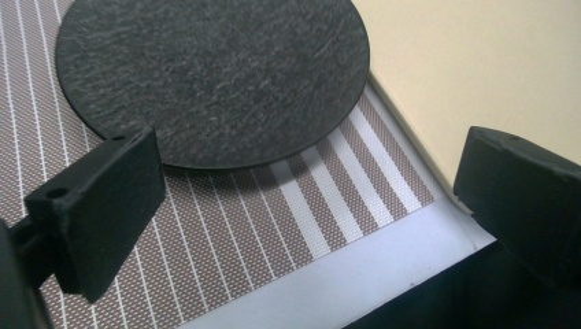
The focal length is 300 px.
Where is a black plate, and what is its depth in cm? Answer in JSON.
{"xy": [236, 73], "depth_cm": 20.5}
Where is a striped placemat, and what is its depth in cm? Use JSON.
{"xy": [244, 224], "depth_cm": 17.3}
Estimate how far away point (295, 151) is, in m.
0.170
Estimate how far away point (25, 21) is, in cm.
21.6
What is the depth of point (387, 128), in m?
0.213
